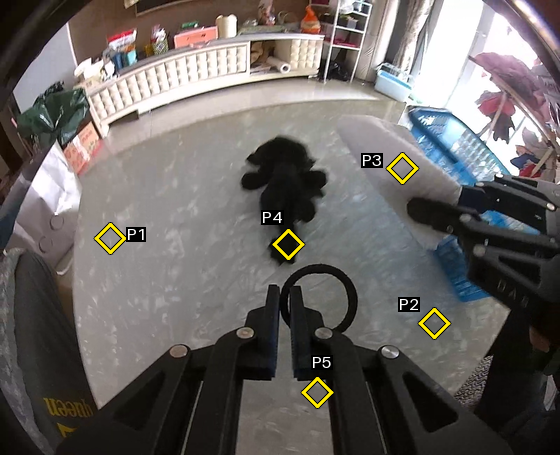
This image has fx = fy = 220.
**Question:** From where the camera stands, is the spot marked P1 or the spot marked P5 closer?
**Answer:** That's the spot marked P5.

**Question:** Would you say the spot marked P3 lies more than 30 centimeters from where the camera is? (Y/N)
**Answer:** N

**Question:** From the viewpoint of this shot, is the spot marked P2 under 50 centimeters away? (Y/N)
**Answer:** Y

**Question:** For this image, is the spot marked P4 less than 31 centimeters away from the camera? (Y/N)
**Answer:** Y

